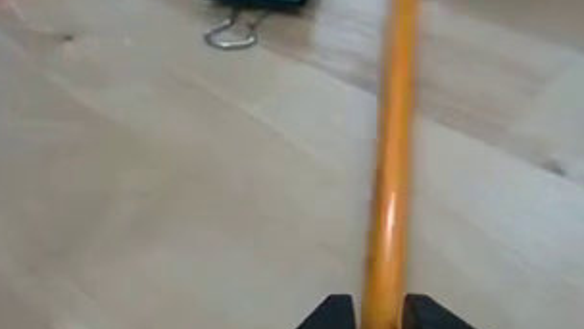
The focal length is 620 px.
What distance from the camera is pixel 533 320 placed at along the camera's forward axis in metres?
0.114

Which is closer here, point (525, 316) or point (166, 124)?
point (525, 316)

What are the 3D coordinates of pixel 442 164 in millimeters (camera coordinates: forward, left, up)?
(145, -36, 0)

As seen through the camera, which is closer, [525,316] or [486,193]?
[525,316]

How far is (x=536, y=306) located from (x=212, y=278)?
6.5cm

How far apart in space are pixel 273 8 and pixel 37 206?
0.313ft

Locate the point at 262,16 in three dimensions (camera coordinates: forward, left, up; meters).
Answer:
(0.198, 0.009, 0.045)

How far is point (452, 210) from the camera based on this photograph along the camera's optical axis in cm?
13.5

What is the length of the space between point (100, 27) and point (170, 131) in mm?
58

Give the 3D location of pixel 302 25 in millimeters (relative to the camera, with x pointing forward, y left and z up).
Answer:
(192, -3, 42)

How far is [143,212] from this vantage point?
143 mm

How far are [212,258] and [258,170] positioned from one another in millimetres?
27

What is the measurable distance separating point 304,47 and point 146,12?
56 millimetres

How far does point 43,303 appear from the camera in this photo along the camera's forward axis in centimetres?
12.7

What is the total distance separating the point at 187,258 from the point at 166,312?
13mm

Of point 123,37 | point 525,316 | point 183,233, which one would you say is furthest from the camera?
point 123,37

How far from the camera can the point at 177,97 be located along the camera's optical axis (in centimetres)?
17.2

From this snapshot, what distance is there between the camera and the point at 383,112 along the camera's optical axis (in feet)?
0.513

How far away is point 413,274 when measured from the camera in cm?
12.4

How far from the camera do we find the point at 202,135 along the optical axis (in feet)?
0.524

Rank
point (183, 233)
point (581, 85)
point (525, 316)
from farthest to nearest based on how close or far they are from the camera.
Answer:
point (581, 85), point (183, 233), point (525, 316)

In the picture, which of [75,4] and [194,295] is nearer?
[194,295]

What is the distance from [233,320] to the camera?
120mm
